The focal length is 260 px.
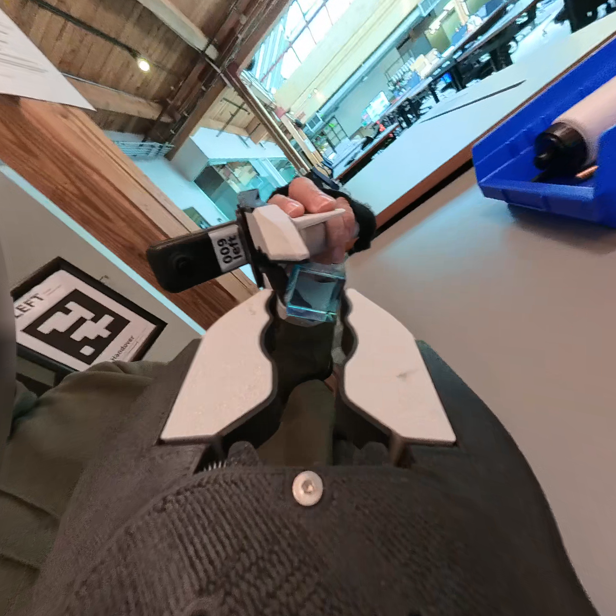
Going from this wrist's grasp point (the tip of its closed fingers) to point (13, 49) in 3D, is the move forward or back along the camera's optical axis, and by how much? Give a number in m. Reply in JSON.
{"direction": "forward", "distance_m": 0.484}

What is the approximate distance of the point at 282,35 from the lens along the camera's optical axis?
182.78 inches

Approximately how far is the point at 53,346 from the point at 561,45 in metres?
1.433

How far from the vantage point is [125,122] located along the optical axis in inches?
159.32

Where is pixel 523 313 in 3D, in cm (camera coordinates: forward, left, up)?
(25.5, -21.3, -0.5)

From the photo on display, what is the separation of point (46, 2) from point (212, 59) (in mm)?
2331

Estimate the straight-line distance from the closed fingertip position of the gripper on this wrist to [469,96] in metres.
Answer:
1.327

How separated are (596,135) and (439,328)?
0.283 metres

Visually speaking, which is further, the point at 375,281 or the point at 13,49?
the point at 13,49

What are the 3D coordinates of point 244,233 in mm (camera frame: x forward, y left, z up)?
(207, 51, 60)

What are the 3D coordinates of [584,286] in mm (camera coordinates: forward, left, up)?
(234, -250, 19)

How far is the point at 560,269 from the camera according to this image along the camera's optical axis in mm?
262

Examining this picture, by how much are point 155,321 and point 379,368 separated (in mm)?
856

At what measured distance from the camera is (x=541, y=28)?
3.030m

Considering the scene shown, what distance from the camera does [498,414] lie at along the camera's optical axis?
0.679ft

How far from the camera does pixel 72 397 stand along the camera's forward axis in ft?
1.068

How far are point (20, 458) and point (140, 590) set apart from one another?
1.188ft

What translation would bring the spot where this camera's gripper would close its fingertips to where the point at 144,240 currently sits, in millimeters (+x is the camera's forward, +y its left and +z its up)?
(566, 451, 179)

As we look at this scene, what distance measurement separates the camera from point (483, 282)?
320mm

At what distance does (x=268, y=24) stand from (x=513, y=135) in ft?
17.931

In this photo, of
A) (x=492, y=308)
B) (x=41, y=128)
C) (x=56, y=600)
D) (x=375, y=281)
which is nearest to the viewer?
(x=56, y=600)

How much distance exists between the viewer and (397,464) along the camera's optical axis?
0.066 meters

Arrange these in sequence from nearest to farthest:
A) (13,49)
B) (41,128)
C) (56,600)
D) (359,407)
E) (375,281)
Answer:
(56,600)
(359,407)
(375,281)
(41,128)
(13,49)

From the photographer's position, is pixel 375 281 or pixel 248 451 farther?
pixel 375 281

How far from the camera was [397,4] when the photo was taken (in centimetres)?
442.7

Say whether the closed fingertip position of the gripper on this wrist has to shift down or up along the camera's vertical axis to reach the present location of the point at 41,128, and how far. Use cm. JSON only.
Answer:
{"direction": "up", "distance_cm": 40.2}

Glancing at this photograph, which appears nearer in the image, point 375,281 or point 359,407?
point 359,407
